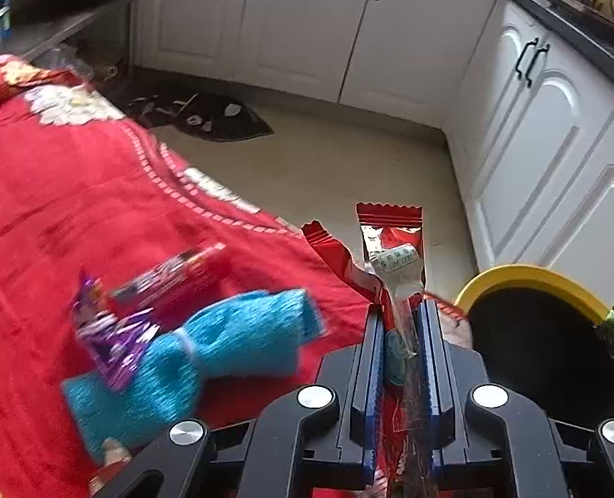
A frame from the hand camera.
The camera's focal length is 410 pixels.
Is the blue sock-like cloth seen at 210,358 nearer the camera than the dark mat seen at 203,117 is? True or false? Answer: True.
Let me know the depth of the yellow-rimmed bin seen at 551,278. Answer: Close to 43.4 centimetres.
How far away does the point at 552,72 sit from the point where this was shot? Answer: It's roughly 74.5 centimetres from the lens.
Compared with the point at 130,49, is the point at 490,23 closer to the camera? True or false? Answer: True.
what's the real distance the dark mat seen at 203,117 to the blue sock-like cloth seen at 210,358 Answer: Close to 134.9 centimetres.
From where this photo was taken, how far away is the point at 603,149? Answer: It's about 55.7 centimetres away.
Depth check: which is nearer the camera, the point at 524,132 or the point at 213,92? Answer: the point at 524,132
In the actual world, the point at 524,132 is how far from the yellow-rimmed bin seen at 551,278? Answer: Estimated: 58.0 centimetres.
